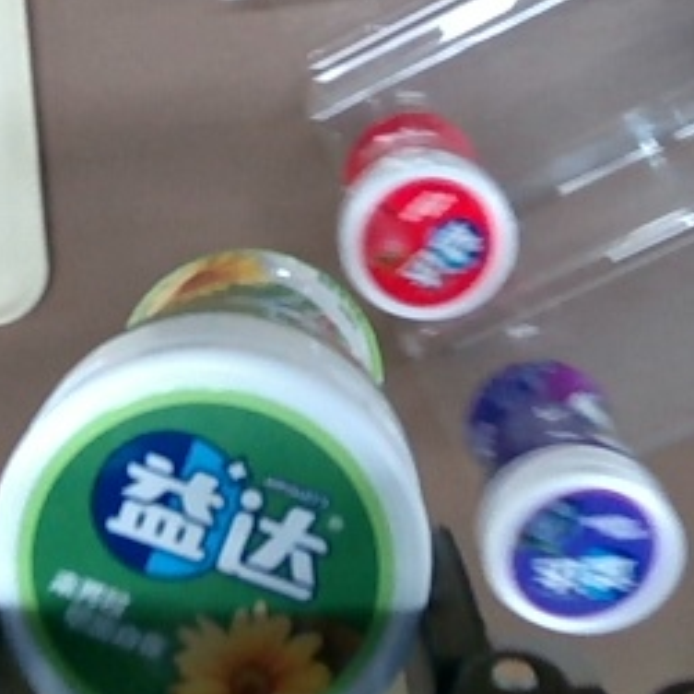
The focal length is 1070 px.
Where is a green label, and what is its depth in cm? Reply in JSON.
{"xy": [208, 559], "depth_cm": 12.7}
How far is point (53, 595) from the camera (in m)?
0.127
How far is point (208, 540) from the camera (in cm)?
12.6
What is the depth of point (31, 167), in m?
0.522
